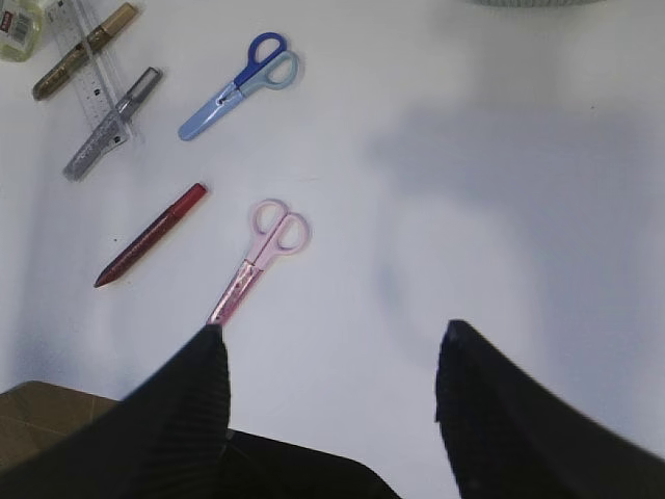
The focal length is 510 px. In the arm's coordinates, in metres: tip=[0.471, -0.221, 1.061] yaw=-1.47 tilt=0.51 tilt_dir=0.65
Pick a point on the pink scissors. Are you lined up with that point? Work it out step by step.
Pink scissors: at (261, 261)
Going straight down, the gripper lands at: (424, 265)
Gap right in the picture ≈ -0.132 m
Gap up in the picture ≈ 0.002 m
Picture right, in the arm's axes = (cos(yaw), sin(yaw)) = (cos(-1.47), sin(-1.47)) = (0.101, -0.995)
Picture up, in the arm's axes = (-sin(yaw), cos(yaw)) = (0.995, 0.101)
Move = gap right × picture right + gap up × picture up = -0.132 × (0.101, -0.995) + 0.002 × (0.995, 0.101) = (-0.011, 0.132) m
New position = tip + move = (0.471, -0.221) + (-0.011, 0.132) = (0.460, -0.089) m
Distance to move = √((-0.011)² + 0.132²) = 0.132 m
Lined up (within 0.02 m)? 0.132 ≥ 0.02, so no
